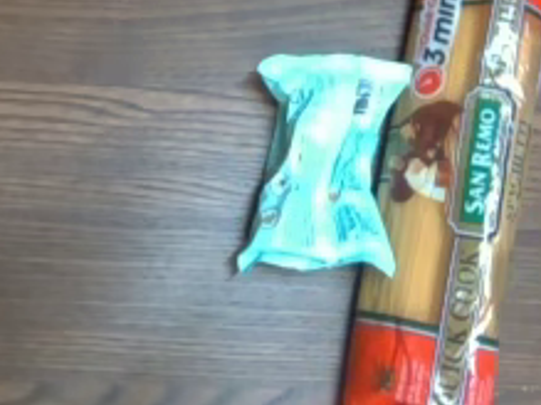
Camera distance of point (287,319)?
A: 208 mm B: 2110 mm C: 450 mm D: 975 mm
C
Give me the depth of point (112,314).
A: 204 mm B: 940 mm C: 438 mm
C
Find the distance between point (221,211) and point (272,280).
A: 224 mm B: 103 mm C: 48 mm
C
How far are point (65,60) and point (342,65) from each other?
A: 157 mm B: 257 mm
A
